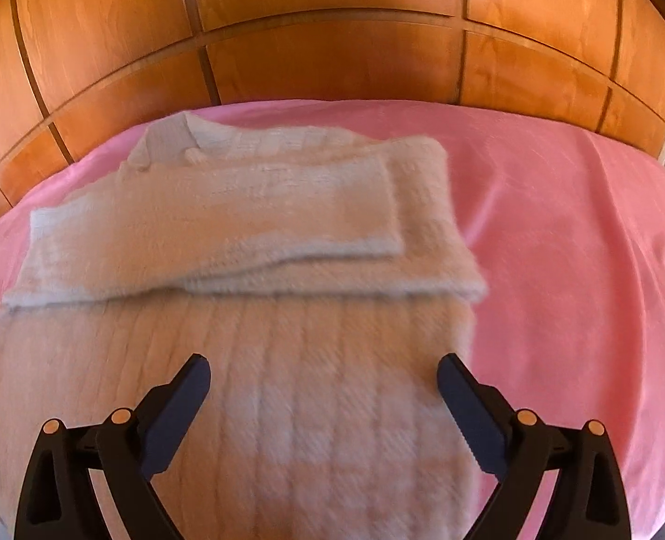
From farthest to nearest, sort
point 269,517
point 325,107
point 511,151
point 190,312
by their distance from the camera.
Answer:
1. point 325,107
2. point 511,151
3. point 190,312
4. point 269,517

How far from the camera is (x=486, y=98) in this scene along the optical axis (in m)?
0.356

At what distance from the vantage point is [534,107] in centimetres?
34.7

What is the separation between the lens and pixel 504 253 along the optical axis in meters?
0.174

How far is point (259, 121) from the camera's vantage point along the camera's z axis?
12.82 inches

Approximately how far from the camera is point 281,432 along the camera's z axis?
0.108 meters

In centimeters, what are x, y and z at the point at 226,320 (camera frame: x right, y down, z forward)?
(-5.5, 2.6, 14.2)

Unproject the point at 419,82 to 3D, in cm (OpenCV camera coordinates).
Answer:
(13.3, -28.0, 35.1)

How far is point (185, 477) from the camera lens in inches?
3.65

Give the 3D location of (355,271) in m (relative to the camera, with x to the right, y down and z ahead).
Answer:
(0.012, 0.001, 0.147)

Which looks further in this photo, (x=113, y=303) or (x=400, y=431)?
(x=113, y=303)

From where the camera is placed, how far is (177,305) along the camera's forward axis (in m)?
0.147

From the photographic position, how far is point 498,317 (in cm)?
14.6

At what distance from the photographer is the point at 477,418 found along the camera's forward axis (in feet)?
0.249

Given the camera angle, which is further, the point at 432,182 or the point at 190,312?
the point at 432,182

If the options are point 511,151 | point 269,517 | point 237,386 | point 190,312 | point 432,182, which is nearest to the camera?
point 269,517

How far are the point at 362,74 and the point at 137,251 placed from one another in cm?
37.1

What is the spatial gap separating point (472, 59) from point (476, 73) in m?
0.025

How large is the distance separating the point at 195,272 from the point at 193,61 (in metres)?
0.374

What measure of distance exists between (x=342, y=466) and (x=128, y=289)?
15.9 cm

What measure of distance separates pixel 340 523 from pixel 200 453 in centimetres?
6.9

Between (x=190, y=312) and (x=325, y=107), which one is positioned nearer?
(x=190, y=312)

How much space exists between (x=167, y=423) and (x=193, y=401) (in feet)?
0.073
